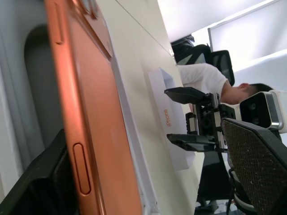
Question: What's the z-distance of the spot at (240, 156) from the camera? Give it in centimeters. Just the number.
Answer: 8.1

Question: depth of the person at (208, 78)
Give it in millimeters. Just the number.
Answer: 954

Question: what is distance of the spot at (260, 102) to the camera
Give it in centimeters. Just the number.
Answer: 19.9

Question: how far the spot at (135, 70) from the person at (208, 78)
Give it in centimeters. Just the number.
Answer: 78.1

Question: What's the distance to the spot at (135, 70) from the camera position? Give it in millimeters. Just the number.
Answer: 271

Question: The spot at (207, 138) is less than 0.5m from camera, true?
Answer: yep

